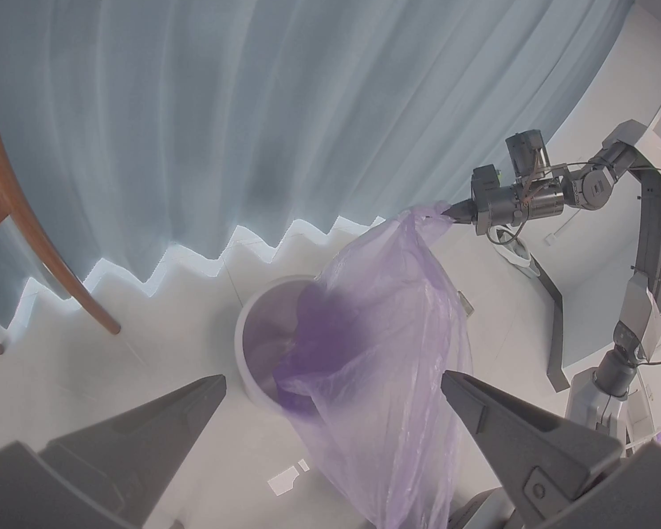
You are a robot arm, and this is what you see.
### Please report the distance between the lens and the spot at pixel <299, 96>. Report lengths in cm. Leave out the unit.
42.7

### Of the spot at pixel <532, 242> and the spot at pixel <470, 88>, which sits deeper in the scene?
spot at pixel <532, 242>

### Compare the spot at pixel <267, 154> with the spot at pixel <427, 155>: which one is closer to the camera?
spot at pixel <267, 154>

### does the camera sit more than 80 cm from the spot at pixel <302, 108>
(Y/N)
N

### In this picture, how far from the camera is the spot at pixel <518, 391> (cm)? Leave out the unit.
72.0

### Estimate the real-world distance between the spot at pixel <267, 154> and the spot at pixel <299, 96>. Report lengths in cm. Leave out the unit.
16.1

